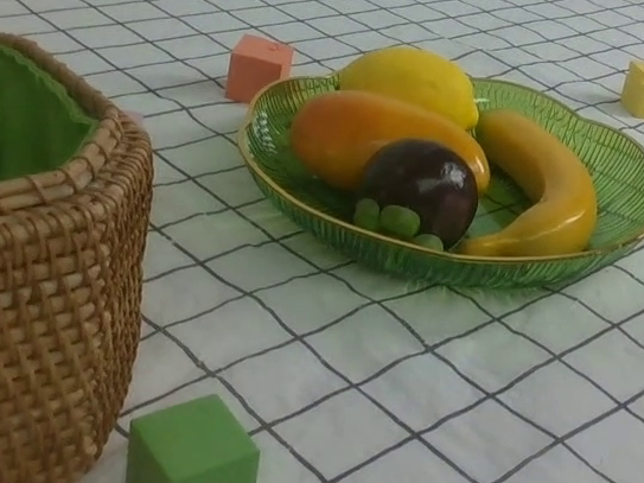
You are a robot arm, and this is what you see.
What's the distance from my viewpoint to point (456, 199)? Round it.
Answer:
55 cm
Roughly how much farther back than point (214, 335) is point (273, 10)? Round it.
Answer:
42 cm
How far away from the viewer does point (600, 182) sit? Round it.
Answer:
64 cm
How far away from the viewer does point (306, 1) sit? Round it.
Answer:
96 cm
